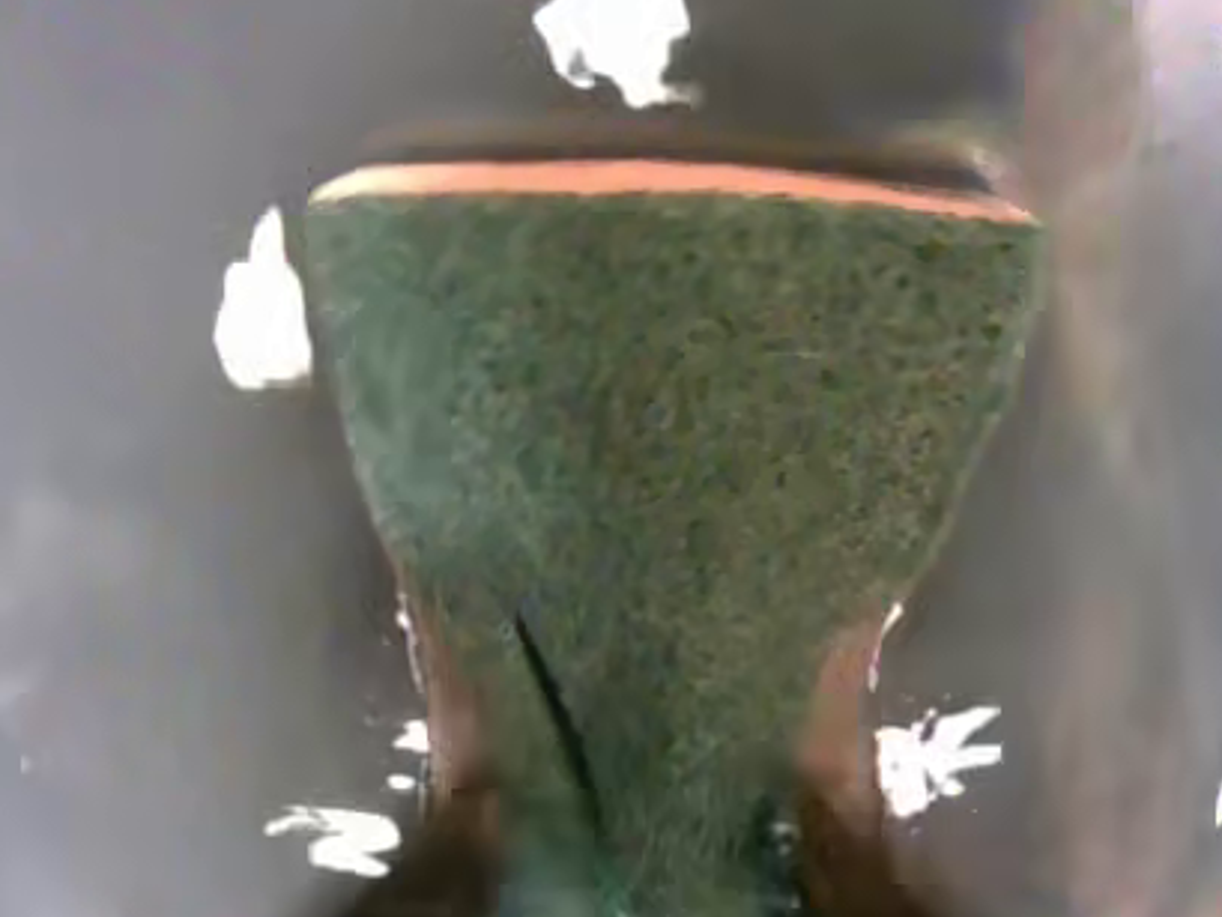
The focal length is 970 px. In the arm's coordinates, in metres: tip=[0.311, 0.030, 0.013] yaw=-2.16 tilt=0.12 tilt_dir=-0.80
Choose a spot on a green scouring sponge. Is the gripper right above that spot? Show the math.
Green scouring sponge: at (658, 497)
Spot straight below the gripper: (631, 817)
Offset right in the picture ≈ 0.002 m
Offset up in the picture ≈ 0.036 m
Picture right, in the arm's axes = (cos(yaw), sin(yaw)) = (cos(-2.16), sin(-2.16)) = (-0.556, -0.831)
Picture up, in the arm's axes = (-sin(yaw), cos(yaw)) = (0.831, -0.556)
Move = offset right · picture right + offset up · picture up = 0.002 · (-0.556, -0.831) + 0.036 · (0.831, -0.556) = (0.029, -0.022) m
New position = tip + move = (0.311, 0.030) + (0.029, -0.022) = (0.340, 0.008) m
Distance to move = √(0.029² + (-0.022)²) = 0.036 m
Lined up (within 0.02 m)? 0.036 ≥ 0.02, so no
